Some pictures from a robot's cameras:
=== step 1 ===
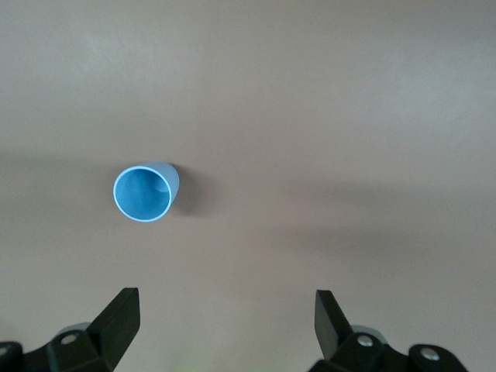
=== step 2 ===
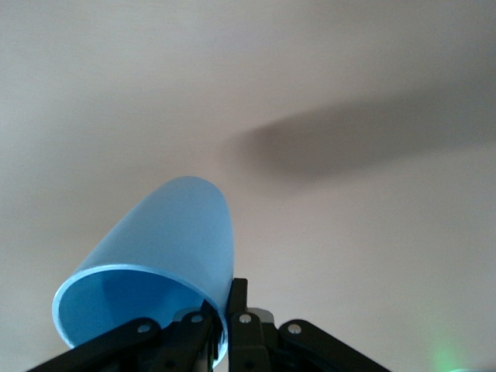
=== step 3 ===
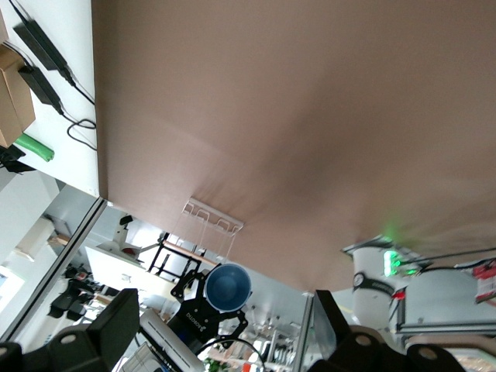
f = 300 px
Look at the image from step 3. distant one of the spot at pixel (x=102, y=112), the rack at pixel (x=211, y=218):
the rack at pixel (x=211, y=218)
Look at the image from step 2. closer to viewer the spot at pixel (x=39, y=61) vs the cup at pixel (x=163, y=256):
the cup at pixel (x=163, y=256)
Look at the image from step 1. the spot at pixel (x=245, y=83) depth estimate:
0.46 meters
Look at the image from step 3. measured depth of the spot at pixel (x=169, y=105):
0.75 meters
